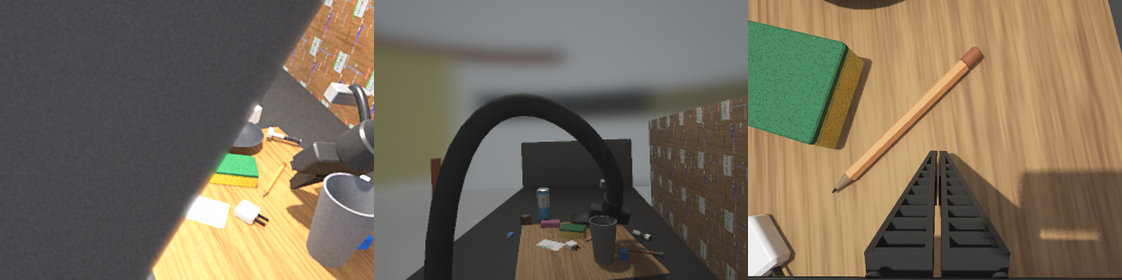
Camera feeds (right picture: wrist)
The pencil at (910, 117) is less than 30 centimetres from camera, true?
Yes.
Depth to the sponge at (772, 80), please. Roughly is fine. Say it as you would aloud.
Seventeen centimetres.
what depth is point (853, 195) at
Roughly is fine. Say it as you would aloud.
Nineteen centimetres.
Range to the charger at (752, 248)? Roughly is fine. Say it as you would aloud.
Seventeen centimetres.
